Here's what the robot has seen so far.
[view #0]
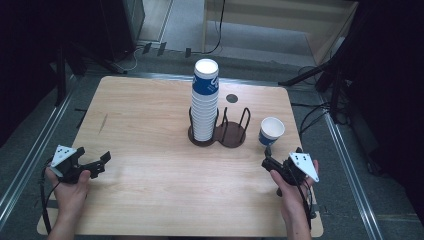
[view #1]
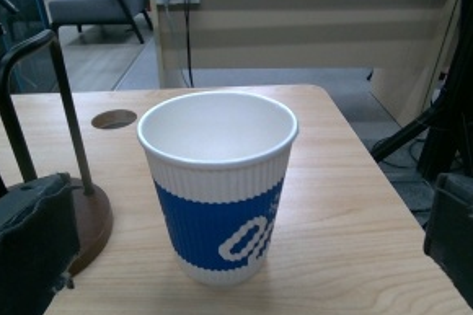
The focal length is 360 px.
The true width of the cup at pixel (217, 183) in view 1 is 7 cm.
